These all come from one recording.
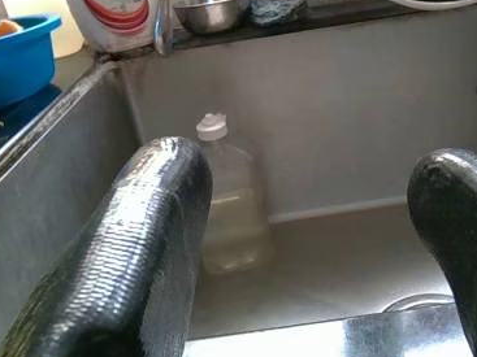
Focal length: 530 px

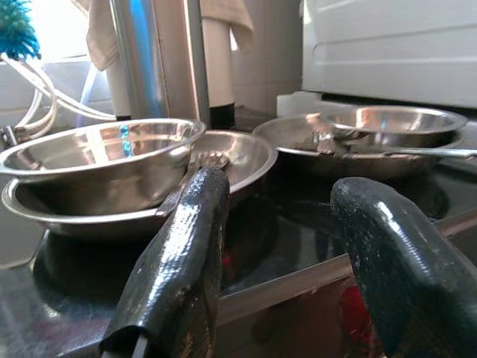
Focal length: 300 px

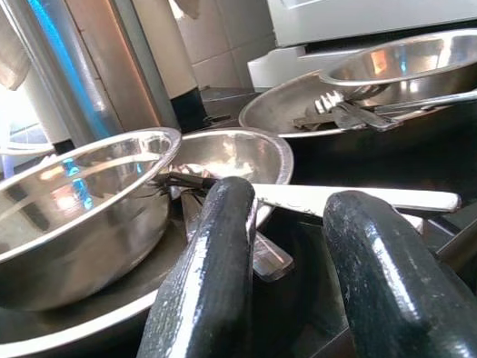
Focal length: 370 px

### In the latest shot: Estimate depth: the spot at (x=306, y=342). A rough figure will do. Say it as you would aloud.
Twelve centimetres

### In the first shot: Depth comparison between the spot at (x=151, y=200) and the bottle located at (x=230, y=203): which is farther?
The bottle located at (x=230, y=203)

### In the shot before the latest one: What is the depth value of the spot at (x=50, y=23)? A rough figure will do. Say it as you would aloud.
Fifty-two centimetres

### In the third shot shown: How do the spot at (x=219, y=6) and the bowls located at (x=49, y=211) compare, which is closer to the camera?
The bowls located at (x=49, y=211)

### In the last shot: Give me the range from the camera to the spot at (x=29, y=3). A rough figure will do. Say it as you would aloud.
Thirty centimetres

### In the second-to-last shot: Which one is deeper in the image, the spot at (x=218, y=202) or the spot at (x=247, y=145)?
The spot at (x=247, y=145)

